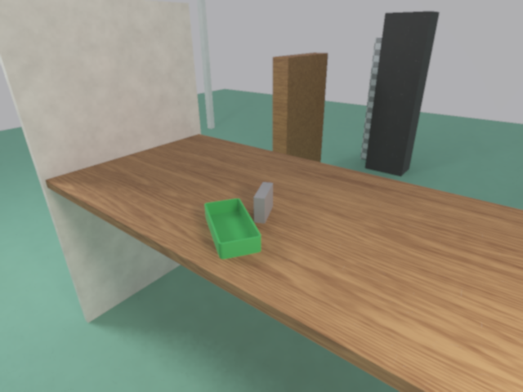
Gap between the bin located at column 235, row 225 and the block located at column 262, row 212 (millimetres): 19
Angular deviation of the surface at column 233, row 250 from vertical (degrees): 0
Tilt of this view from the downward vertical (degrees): 64
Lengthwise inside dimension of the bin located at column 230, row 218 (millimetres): 184
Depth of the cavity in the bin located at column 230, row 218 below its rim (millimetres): 34
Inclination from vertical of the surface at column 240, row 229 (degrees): 90
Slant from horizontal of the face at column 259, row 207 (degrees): 90
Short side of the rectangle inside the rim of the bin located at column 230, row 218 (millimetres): 83
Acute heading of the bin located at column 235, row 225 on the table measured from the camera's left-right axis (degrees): 72
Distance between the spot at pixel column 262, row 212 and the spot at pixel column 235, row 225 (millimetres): 72
